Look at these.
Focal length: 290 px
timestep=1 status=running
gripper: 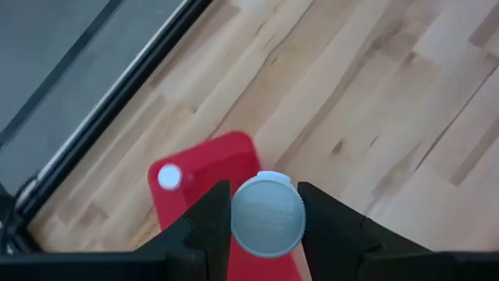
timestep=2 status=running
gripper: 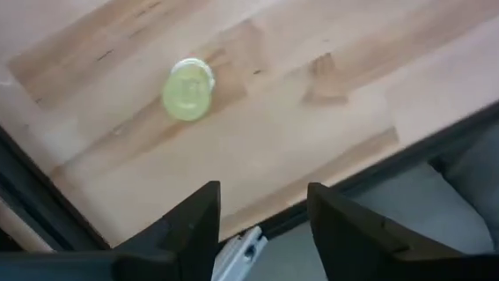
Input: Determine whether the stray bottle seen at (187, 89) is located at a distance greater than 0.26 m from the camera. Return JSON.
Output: {"estimate": false}
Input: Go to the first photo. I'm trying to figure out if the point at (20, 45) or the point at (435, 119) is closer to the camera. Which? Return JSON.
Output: {"estimate": "point at (435, 119)"}
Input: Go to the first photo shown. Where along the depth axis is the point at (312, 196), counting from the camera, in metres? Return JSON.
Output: {"estimate_m": 0.092}
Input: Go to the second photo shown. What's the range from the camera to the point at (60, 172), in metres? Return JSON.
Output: {"estimate_m": 0.197}
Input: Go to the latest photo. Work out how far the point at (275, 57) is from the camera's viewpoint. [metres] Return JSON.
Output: {"estimate_m": 0.189}
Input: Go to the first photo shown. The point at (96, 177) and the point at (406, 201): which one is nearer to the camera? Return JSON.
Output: {"estimate": "point at (406, 201)"}
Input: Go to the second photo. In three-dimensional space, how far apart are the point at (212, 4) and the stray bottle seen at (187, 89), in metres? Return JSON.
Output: {"estimate_m": 0.054}
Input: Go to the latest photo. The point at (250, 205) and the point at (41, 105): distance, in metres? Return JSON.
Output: {"estimate_m": 0.163}
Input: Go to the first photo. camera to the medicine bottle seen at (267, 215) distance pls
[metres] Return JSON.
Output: {"estimate_m": 0.095}
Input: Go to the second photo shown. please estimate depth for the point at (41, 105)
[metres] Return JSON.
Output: {"estimate_m": 0.179}
